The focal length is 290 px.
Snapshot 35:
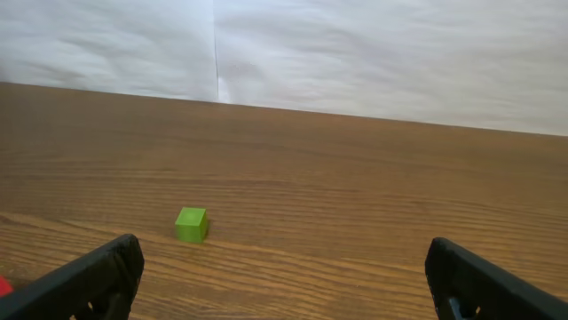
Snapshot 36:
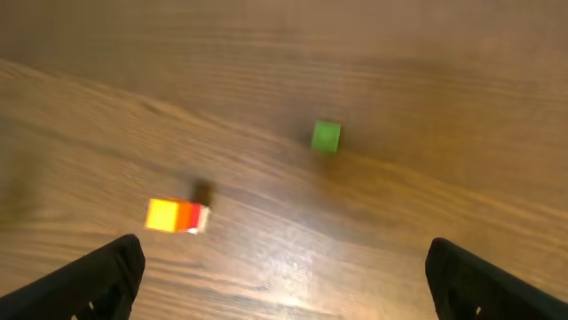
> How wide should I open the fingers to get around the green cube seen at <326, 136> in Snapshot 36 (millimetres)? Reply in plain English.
Close to 30 mm.
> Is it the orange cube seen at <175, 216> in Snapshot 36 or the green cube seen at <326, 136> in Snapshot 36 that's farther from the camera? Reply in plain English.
The green cube.
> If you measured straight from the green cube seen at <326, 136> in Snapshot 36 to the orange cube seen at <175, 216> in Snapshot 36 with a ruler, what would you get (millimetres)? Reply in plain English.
Close to 181 mm.
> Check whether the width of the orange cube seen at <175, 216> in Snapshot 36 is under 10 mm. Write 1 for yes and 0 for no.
0
